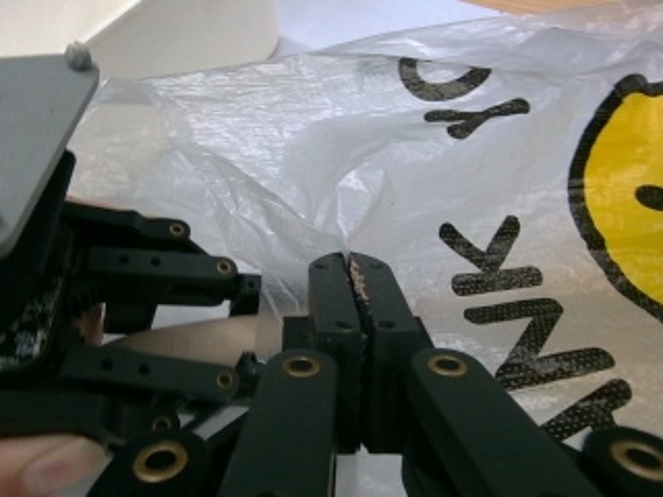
By my estimate, pixel column 365, row 371 is 0.100 m from the camera.
The camera sees the bag at column 506, row 156 at a depth of 0.250 m.
From the lens, pixel column 614, row 203 is about 0.231 m away.
Relative to the camera, pixel column 641, row 466 sits at a depth of 0.069 m.
The distance from the camera to pixel column 574, row 121 is 0.259 m.
Seen from the camera, pixel column 253, row 44 lies at a depth of 0.303 m.
